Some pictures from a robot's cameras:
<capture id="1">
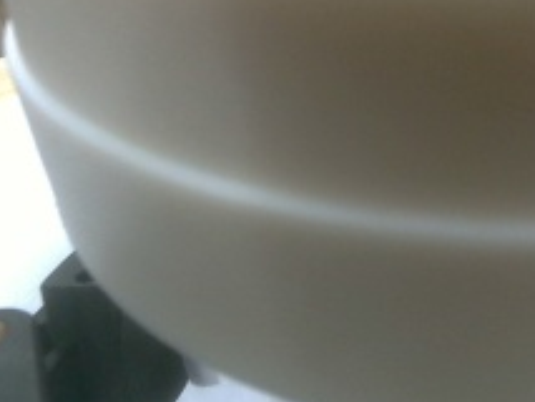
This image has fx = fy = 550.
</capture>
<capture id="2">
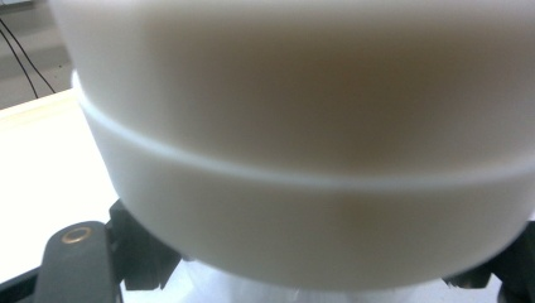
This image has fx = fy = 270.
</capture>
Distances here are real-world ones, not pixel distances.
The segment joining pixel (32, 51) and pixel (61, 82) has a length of 14.1 cm.
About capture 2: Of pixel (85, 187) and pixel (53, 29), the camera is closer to pixel (85, 187).
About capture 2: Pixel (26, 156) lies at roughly 19.3 cm from the camera.
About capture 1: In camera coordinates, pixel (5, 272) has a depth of 18.4 cm.
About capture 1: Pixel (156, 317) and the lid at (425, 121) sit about 4.1 cm from each other.
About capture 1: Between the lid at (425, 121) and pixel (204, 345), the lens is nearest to the lid at (425, 121).
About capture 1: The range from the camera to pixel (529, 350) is 5.1 cm.
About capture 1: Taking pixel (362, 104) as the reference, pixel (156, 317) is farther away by 2.4 cm.
